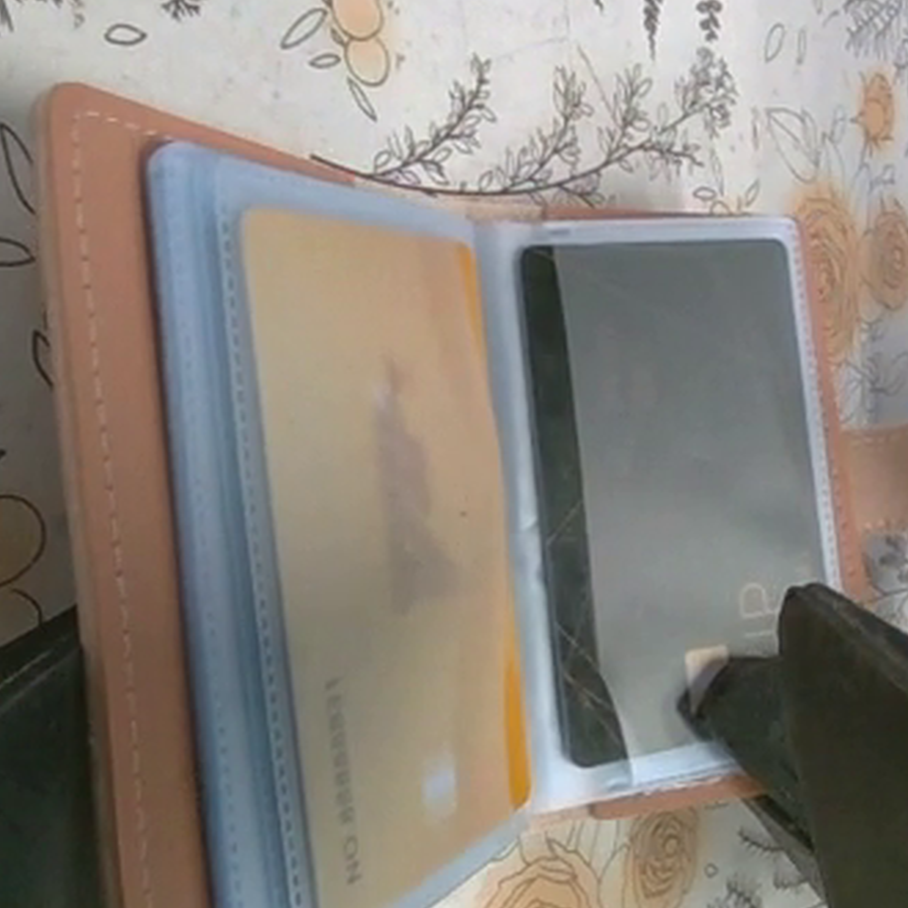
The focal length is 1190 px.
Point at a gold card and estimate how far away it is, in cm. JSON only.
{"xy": [370, 334], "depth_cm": 15.4}
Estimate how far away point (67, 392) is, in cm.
11.7
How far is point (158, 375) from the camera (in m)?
0.126
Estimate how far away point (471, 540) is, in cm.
17.1
